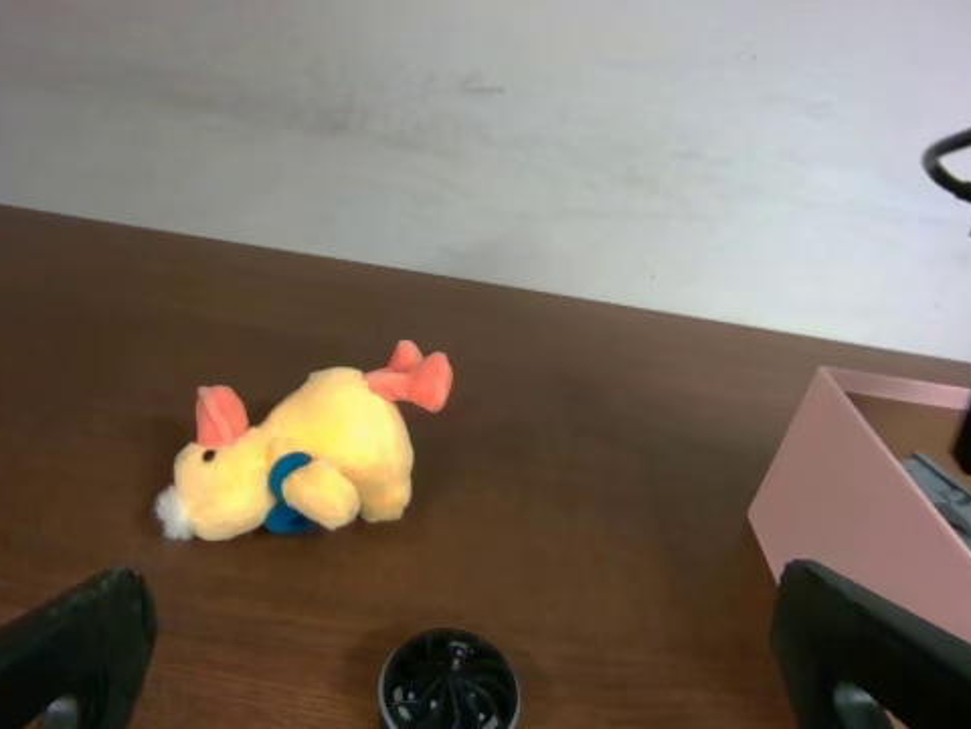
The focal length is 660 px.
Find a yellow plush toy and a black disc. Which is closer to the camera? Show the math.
Yellow plush toy: pixel (300, 472), depth ~ 29.9 cm
Black disc: pixel (450, 685), depth ~ 23.7 cm
Comparison: 23.7 < 29.9
Closer: black disc
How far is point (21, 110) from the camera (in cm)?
57.6
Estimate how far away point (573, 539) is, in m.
0.346
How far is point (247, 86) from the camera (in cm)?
54.8
